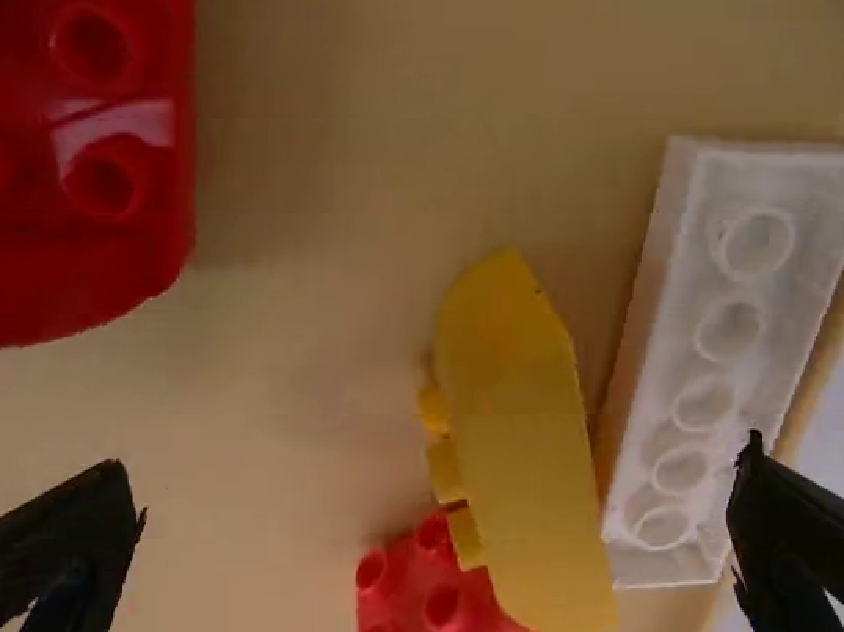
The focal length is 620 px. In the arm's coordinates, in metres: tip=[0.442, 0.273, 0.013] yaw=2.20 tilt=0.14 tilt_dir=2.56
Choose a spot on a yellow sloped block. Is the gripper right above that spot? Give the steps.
Yellow sloped block: pixel (521, 438)
Where the gripper would land: (418, 412)
Error right in the image ≈ 0.013 m
Error up in the image ≈ 0.010 m (as if seen from straight overhead; perspective puts the point's pixel below the landing spot)
Image right, in the arm's axes = (cos(yaw), sin(yaw)) = (cos(2.20), sin(2.20)) = (-0.589, 0.808)
Image up, in the arm's axes = (-sin(yaw), cos(yaw)) = (-0.808, -0.589)
Move = error right * image right + error up * image up = 0.013 * (-0.589, 0.808) + 0.010 * (-0.808, -0.589) = (-0.016, 0.005) m
Goal = tip + move = (0.442, 0.273) + (-0.016, 0.005) = (0.426, 0.278) m
Distance to move = sqrt((-0.016)^2 + 0.005^2) = 0.017 m
Lined up (within 0.02 m)? 0.017 < 0.02, so yes
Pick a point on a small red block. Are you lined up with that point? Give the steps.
Small red block: pixel (435, 601)
Where the gripper would land: (418, 412)
Error right in the image ≈ 0.001 m
Error up in the image ≈ -0.036 m
Image right, in the arm's axes = (cos(yaw), sin(yaw)) = (cos(2.20), sin(2.20)) = (-0.589, 0.808)
Image up, in the arm's axes = (-sin(yaw), cos(yaw)) = (-0.808, -0.589)
Move = error right * image right + error up * image up = 0.001 * (-0.589, 0.808) + (-0.036) * (-0.808, -0.589) = (0.028, 0.022) m
Goal = tip + move = (0.442, 0.273) + (0.028, 0.022) = (0.470, 0.295) m
Distance to move = sqrt(0.028^2 + 0.022^2) = 0.036 m
Lined up (within 0.02 m)? 0.036 >= 0.02, so no
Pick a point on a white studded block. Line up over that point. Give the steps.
White studded block: pixel (731, 358)
Where the gripper would land: (418, 412)
Error right in the image ≈ 0.057 m
Error up in the image ≈ 0.010 m
Image right, in the arm's axes = (cos(yaw), sin(yaw)) = (cos(2.20), sin(2.20)) = (-0.589, 0.808)
Image up, in the arm's axes = (-sin(yaw), cos(yaw)) = (-0.808, -0.589)
Move = error right * image right + error up * image up = 0.057 * (-0.589, 0.808) + 0.010 * (-0.808, -0.589) = (-0.042, 0.040) m
Goal = tip + move = (0.442, 0.273) + (-0.042, 0.040) = (0.400, 0.313) m
Distance to move = sqrt((-0.042)^2 + 0.040^2) = 0.058 m
Lined up before moving (within 0.02 m)? 0.058 >= 0.02, so no
